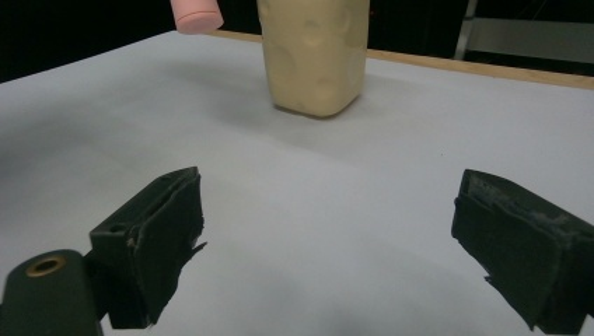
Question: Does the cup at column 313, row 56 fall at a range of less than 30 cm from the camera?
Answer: Yes

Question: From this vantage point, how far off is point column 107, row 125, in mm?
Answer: 323 mm

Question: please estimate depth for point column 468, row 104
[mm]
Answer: 305 mm

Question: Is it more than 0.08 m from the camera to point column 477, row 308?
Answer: Yes

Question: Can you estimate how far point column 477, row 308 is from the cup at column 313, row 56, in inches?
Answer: 8.3 in

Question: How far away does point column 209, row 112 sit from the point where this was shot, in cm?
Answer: 33.0 cm

